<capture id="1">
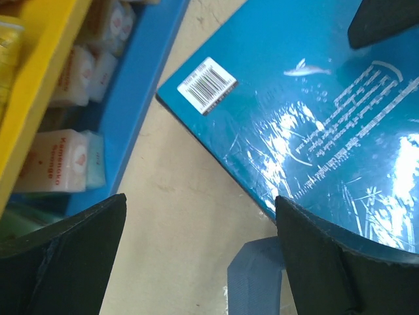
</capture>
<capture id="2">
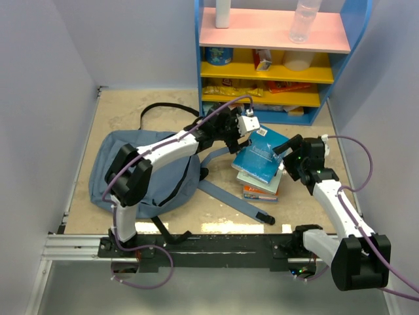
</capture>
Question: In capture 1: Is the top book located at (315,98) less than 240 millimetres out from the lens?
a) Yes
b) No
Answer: a) Yes

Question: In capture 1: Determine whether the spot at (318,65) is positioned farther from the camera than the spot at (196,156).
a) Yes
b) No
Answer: b) No

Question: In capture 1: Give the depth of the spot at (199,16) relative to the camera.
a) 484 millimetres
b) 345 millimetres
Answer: b) 345 millimetres

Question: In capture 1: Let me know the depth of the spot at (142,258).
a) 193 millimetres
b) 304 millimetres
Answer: b) 304 millimetres

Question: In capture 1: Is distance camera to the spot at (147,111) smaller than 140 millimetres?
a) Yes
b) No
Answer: b) No

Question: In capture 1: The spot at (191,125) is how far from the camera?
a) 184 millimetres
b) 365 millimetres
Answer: a) 184 millimetres

